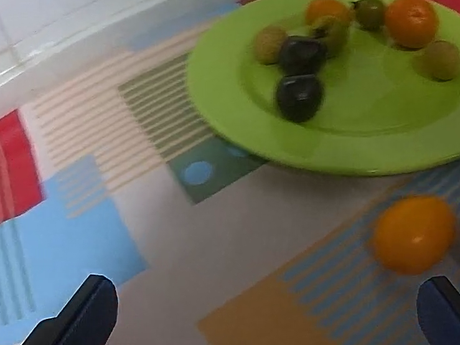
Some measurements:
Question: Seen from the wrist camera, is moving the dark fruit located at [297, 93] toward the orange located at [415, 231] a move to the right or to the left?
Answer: right

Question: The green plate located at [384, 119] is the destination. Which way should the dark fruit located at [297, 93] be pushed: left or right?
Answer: right

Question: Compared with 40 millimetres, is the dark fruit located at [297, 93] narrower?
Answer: Yes.

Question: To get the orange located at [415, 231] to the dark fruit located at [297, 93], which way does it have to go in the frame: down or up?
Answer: up

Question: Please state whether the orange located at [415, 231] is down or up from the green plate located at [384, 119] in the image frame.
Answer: down

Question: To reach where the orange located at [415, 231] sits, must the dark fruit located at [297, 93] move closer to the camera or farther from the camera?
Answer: closer

